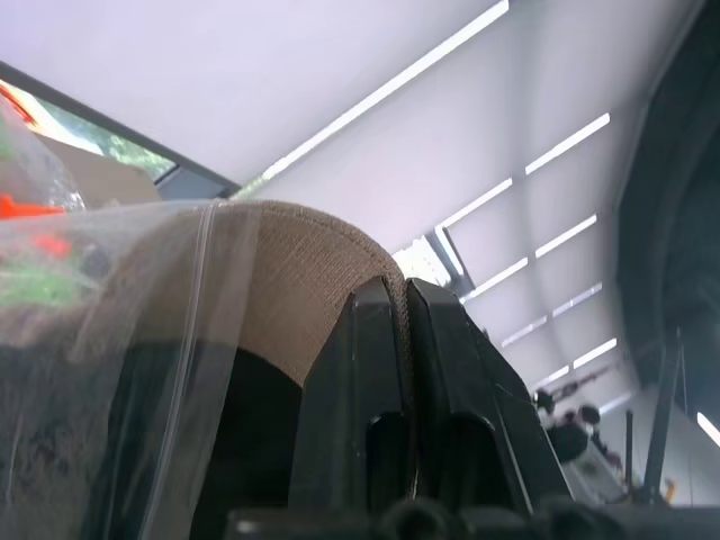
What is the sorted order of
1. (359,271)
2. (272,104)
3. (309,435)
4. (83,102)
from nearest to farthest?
(309,435) → (359,271) → (83,102) → (272,104)

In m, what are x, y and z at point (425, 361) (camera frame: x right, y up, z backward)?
(0.010, -0.014, -0.071)

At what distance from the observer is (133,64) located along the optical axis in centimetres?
66.4

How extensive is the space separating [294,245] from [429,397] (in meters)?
0.064

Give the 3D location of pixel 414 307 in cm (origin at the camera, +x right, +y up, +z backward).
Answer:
(1.0, -0.7, -8.5)

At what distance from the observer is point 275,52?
0.812 meters

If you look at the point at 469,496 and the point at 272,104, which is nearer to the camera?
the point at 469,496

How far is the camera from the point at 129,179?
0.701 m

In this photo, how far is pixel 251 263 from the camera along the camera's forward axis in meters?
0.124

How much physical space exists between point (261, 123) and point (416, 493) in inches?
39.23

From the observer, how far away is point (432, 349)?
0.071 m

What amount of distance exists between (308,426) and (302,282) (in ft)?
0.202

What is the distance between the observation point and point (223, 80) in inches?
31.46

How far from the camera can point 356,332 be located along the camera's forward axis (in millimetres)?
73

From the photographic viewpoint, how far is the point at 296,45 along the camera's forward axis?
0.830 m

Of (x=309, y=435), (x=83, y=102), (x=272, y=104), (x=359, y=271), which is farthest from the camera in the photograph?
(x=272, y=104)

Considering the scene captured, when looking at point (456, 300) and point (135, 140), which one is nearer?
point (456, 300)

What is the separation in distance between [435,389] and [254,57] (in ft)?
2.814

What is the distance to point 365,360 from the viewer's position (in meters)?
0.068

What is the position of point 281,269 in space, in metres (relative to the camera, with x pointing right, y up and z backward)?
(-0.022, 0.001, -0.122)

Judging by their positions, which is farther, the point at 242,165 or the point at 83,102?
the point at 242,165
